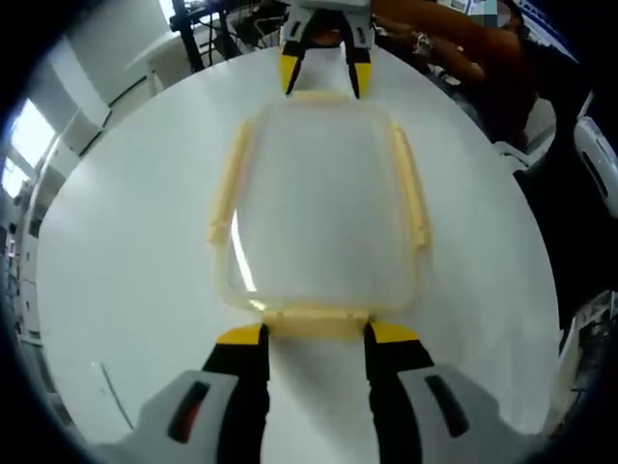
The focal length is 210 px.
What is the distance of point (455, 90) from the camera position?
56.0cm

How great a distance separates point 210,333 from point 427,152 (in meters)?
0.246

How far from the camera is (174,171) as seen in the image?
17.0 cm

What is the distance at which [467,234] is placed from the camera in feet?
0.460

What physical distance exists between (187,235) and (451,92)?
40.01 inches

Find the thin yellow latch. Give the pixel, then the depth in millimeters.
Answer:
(318, 323), 114 millimeters

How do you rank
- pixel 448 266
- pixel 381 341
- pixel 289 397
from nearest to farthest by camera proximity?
pixel 381 341, pixel 289 397, pixel 448 266

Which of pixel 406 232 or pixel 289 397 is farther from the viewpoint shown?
pixel 406 232

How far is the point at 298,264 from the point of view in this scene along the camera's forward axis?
136mm

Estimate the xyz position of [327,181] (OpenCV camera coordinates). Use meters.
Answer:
(0.011, -0.039, 0.156)

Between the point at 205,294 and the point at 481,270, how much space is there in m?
0.225

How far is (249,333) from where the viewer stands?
0.089 m

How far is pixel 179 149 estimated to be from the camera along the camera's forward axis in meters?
0.181

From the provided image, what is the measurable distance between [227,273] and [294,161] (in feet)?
0.338

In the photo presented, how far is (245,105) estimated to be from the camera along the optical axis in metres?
0.198

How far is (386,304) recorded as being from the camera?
0.125 meters

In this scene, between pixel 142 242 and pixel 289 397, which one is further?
pixel 142 242

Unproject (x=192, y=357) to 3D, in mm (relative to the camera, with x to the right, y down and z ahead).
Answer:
(-92, 96, 114)

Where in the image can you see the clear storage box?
(323, 217)
